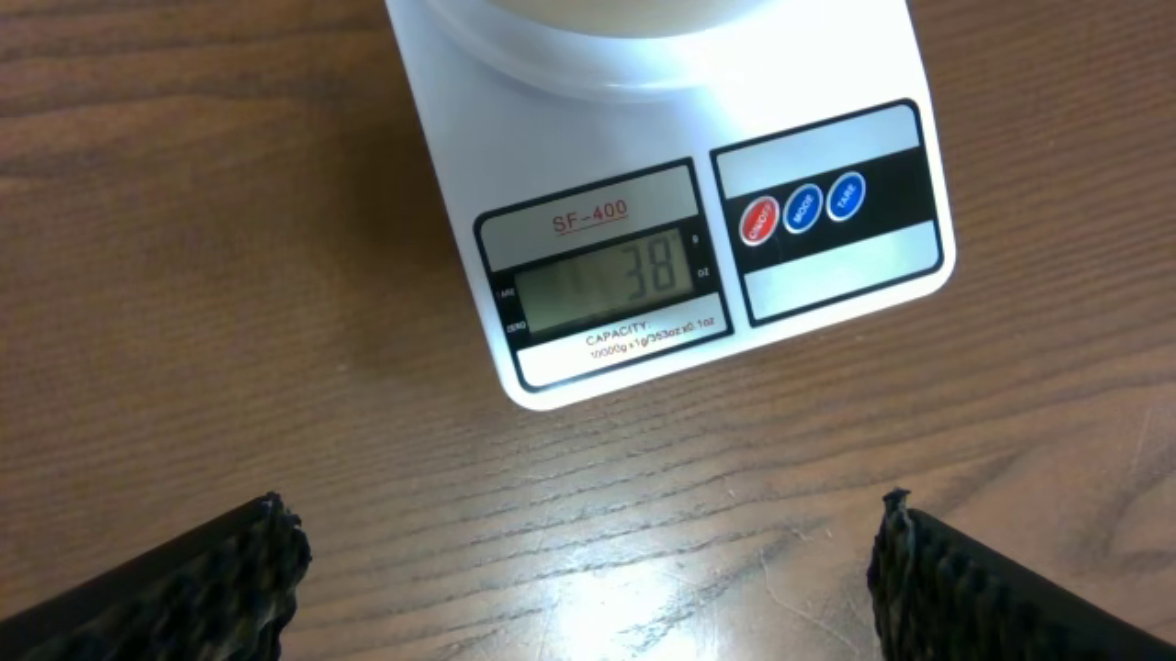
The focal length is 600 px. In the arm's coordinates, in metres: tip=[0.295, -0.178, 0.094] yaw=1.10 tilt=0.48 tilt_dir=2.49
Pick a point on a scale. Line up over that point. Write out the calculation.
Scale: pixel (691, 175)
Going straight down, the gripper lands at: (559, 440)
Error right in the picture: about 0.037 m
Error up in the picture: about 0.082 m
Picture right, in the arm's axes = (cos(yaw), sin(yaw)) = (cos(1.10), sin(1.10)) = (0.454, 0.891)
Picture up, in the arm's axes = (-sin(yaw), cos(yaw)) = (-0.891, 0.454)
Move = error right * picture right + error up * picture up = 0.037 * (0.454, 0.891) + 0.082 * (-0.891, 0.454) = (-0.056, 0.070) m
Goal = tip + move = (0.295, -0.178) + (-0.056, 0.070) = (0.239, -0.108) m
Distance to move = sqrt((-0.056)^2 + 0.070^2) = 0.090 m
Lined up already (within 0.02 m)? 0.090 >= 0.02, so no
